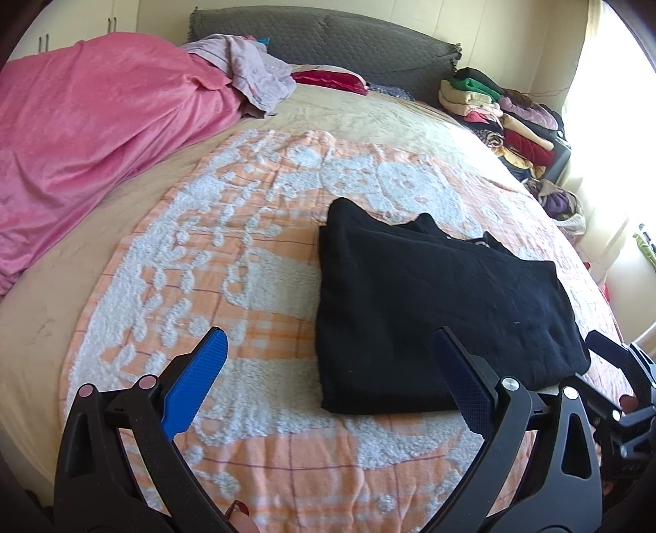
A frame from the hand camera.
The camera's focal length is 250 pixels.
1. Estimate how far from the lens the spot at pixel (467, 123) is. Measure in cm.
130.3 cm
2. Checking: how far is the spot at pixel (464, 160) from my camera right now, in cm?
70.2 cm
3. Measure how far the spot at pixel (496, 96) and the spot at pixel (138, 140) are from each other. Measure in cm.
198.6 cm
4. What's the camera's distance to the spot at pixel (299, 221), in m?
0.309 m
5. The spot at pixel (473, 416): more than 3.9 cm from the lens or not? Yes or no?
yes
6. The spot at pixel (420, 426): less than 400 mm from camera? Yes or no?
yes
